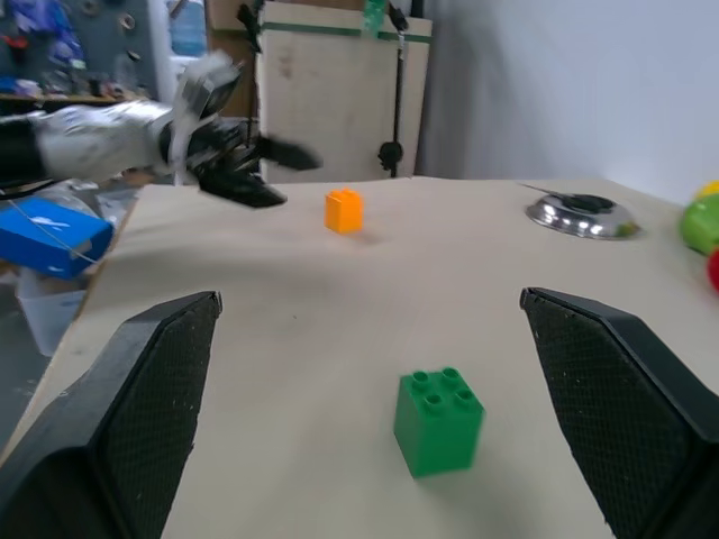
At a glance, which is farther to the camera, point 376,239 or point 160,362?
point 376,239

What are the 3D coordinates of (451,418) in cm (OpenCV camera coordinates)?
(4.6, 7.0, 20.4)

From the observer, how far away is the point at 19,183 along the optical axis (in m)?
0.380

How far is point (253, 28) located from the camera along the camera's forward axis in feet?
3.330

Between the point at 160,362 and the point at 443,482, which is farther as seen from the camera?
the point at 443,482

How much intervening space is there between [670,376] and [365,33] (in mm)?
1189

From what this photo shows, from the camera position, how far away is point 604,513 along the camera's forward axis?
0.072 m

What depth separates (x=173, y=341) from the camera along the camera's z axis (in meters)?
0.076

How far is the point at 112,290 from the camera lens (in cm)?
37.7

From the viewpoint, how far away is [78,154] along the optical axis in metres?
0.379

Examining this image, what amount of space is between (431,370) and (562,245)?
1.022ft

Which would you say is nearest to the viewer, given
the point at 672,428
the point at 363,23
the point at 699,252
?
the point at 672,428

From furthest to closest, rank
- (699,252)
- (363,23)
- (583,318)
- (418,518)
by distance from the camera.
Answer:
(363,23), (699,252), (418,518), (583,318)

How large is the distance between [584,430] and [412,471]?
0.522 ft

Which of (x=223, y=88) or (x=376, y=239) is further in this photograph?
(x=376, y=239)

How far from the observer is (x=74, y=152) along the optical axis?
1.239 feet

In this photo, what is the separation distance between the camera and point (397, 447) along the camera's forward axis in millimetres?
238

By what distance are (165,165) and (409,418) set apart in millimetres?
314

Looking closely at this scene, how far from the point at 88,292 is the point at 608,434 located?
0.396m

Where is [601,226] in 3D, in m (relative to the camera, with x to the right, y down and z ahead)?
(0.314, -0.053, 0.549)

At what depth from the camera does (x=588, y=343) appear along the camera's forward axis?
0.254 ft

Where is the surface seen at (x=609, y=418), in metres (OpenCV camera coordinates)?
(0.042, 0.024, 0.071)
